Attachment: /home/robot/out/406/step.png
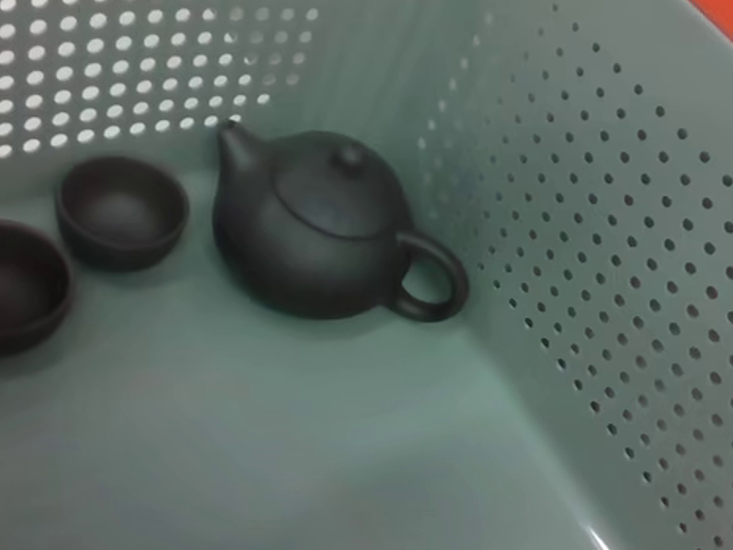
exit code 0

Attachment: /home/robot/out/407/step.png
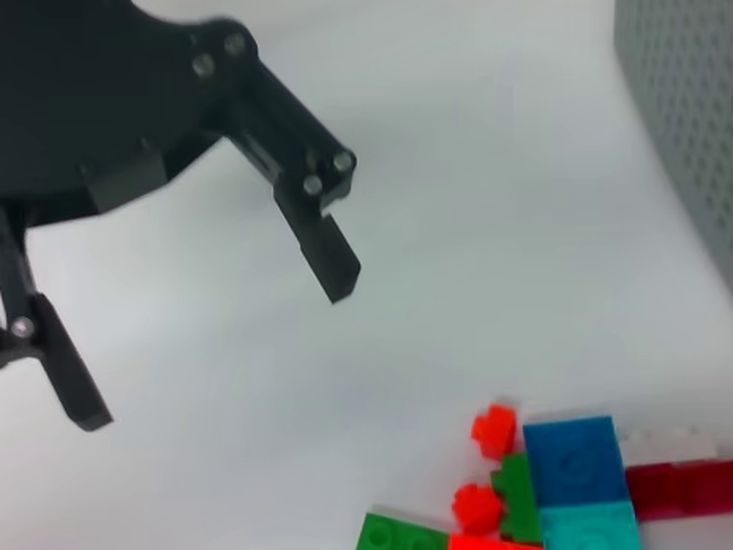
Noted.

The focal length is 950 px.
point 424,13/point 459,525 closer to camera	point 459,525
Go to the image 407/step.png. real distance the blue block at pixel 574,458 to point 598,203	11.4 cm
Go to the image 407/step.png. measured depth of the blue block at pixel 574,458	33.4 cm
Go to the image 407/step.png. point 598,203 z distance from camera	39.5 cm
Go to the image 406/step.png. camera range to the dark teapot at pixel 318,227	36.0 cm
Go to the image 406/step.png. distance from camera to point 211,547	31.7 cm
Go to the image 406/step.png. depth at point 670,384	33.2 cm
